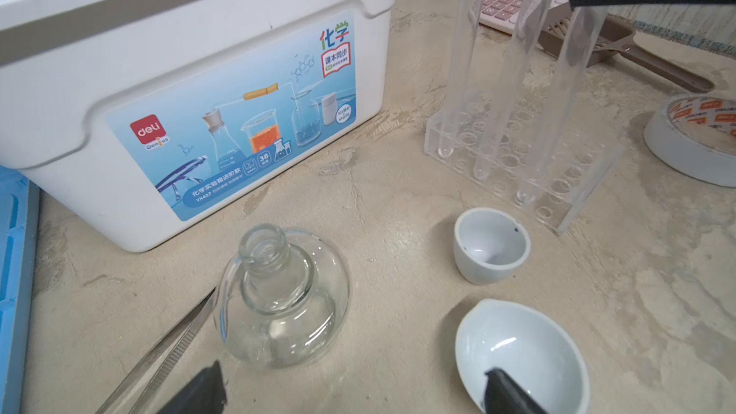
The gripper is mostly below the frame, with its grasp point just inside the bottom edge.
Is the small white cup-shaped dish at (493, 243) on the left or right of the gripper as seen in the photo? For the small white cup-shaped dish at (493, 243), it's right.
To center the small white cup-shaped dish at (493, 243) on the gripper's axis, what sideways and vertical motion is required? In the gripper's own frame, pointing the fingers straight at the small white cup-shaped dish at (493, 243) calls for a shift of 10.1 cm to the right and 3.2 cm down.
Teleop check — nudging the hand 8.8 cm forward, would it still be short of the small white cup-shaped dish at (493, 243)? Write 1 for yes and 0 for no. 1
